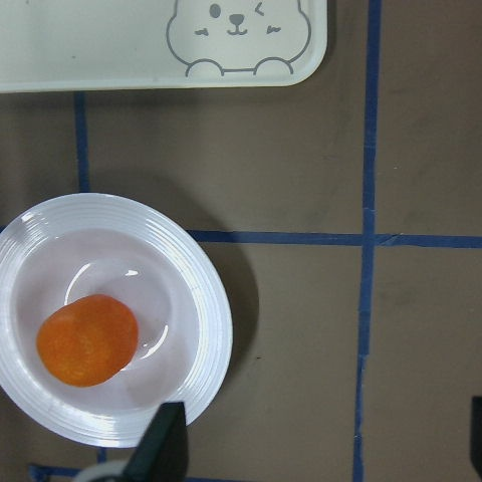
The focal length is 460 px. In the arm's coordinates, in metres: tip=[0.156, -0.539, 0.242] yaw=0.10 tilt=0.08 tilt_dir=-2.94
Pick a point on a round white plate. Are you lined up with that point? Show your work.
Round white plate: at (75, 246)
Going straight down, the gripper lands at: (329, 280)
Gap right in the image ≈ -0.214 m
Gap up in the image ≈ 0.033 m
Image right, in the arm's axes = (cos(yaw), sin(yaw)) = (cos(0.10), sin(0.10)) = (0.995, 0.100)
Image up, in the arm's axes = (-sin(yaw), cos(yaw)) = (-0.100, 0.995)
Move = gap right × image right + gap up × image up = -0.214 × (0.995, 0.100) + 0.033 × (-0.100, 0.995) = (-0.216, 0.011) m
Goal = tip + move = (0.156, -0.539) + (-0.216, 0.011) = (-0.060, -0.528) m
Distance to move = √((-0.216)² + 0.011²) = 0.216 m
Lined up (within 0.02 m)? 0.216 ≥ 0.02, so no
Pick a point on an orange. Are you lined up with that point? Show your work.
Orange: at (86, 340)
Going straight down, the gripper lands at: (329, 280)
Gap right in the image ≈ -0.183 m
Gap up in the image ≈ -0.035 m
Image right, in the arm's axes = (cos(yaw), sin(yaw)) = (cos(0.10), sin(0.10)) = (0.995, 0.100)
Image up, in the arm's axes = (-sin(yaw), cos(yaw)) = (-0.100, 0.995)
Move = gap right × image right + gap up × image up = -0.183 × (0.995, 0.100) + (-0.035) × (-0.100, 0.995) = (-0.179, -0.053) m
Goal = tip + move = (0.156, -0.539) + (-0.179, -0.053) = (-0.023, -0.592) m
Distance to move = √((-0.179)² + (-0.053)²) = 0.187 m
Lined up (within 0.02 m)? 0.187 ≥ 0.02, so no
